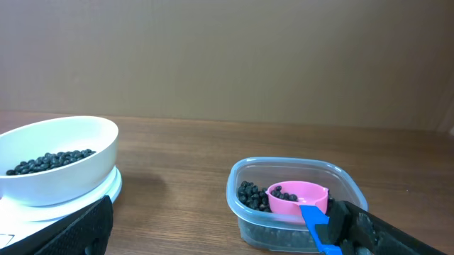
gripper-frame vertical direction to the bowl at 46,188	Down.
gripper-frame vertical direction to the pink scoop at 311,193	Down.
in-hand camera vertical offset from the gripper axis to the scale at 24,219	6 in down.
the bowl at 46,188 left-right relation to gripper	Left.
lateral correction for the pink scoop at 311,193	5 in right.
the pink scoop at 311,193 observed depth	12 in.
